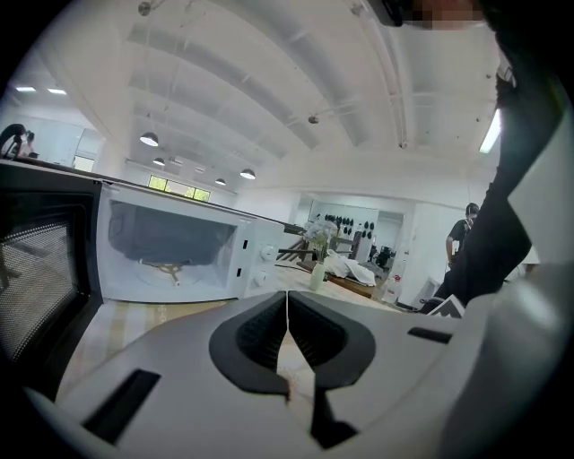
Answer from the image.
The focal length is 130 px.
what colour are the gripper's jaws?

the gripper's jaws are black.

distance from camera to the microwave at x=170, y=256 (m)?

0.36

between the point at x=221, y=253 and the point at x=189, y=125 which is further from camera

point at x=189, y=125

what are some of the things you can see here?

there's an open microwave, a black two-jawed gripper, some hanging lamps, flowers and a few people.

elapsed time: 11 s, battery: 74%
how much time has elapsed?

11 seconds have elapsed.

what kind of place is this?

it looks like a big indoor room with white walls and a high white ceiling.

